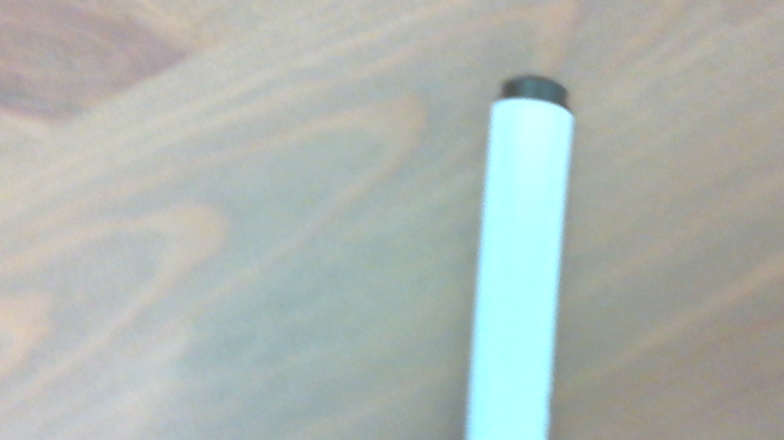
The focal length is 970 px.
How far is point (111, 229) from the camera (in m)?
0.194
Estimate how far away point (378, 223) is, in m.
0.193
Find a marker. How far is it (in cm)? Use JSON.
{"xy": [514, 368], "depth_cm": 17.6}
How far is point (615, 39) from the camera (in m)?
0.196
